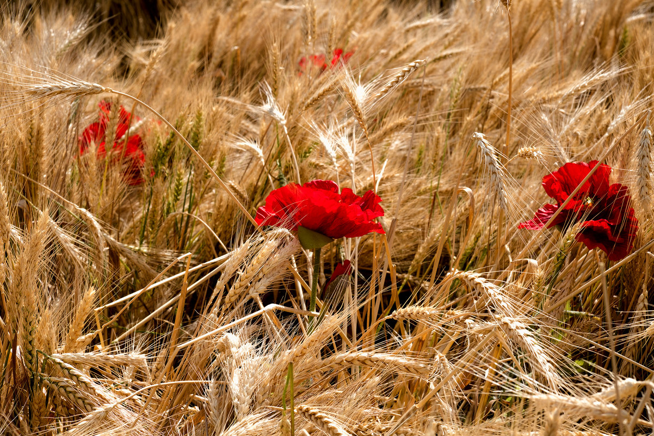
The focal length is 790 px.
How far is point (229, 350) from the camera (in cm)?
60.7
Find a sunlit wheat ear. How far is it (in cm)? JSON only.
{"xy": [582, 407], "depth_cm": 48.3}
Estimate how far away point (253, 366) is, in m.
0.591
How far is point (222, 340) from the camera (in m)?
0.608
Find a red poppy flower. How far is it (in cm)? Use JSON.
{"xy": [321, 210], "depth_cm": 59.5}
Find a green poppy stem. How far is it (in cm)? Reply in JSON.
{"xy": [314, 278], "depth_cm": 62.9}
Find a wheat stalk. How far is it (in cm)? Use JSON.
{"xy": [377, 362], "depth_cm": 57.6}
